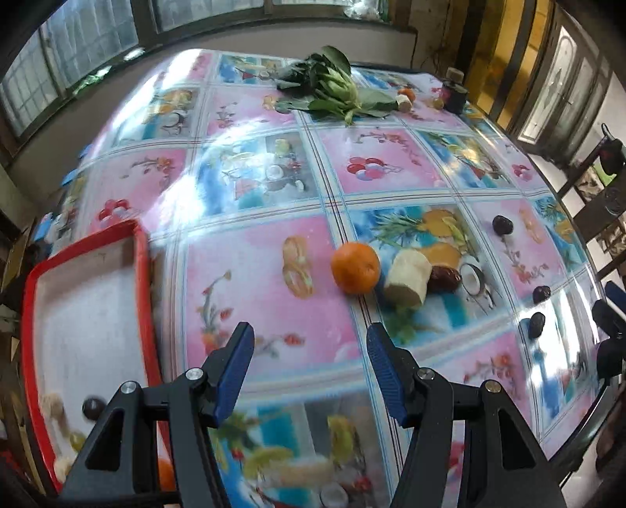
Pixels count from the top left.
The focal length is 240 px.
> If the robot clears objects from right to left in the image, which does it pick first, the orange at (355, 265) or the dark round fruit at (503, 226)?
the dark round fruit
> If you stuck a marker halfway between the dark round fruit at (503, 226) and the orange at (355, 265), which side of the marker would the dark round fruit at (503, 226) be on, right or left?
right
